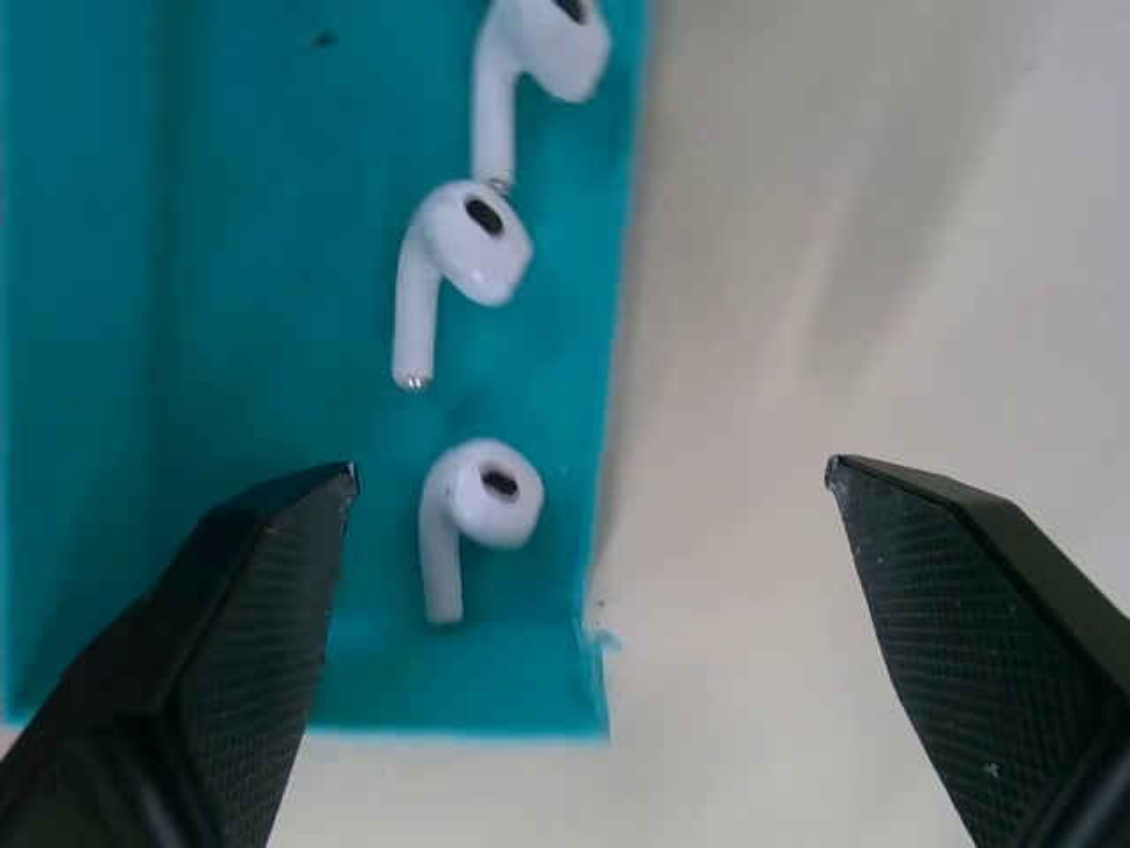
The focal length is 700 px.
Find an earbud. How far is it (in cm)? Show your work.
Location: (484, 493)
Opposite edges: (422, 572), (519, 455)
Apparent size = sqrt((519 - 422)^2 + (572 - 455)^2) = 152 px
Physical size ≈ 2.5 cm
Distance = focal length * physical size / apparent size = 700 * 2.5 / 152 = 11.5 cm
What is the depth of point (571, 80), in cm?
10.4
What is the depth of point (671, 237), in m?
0.123
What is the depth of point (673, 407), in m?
0.128
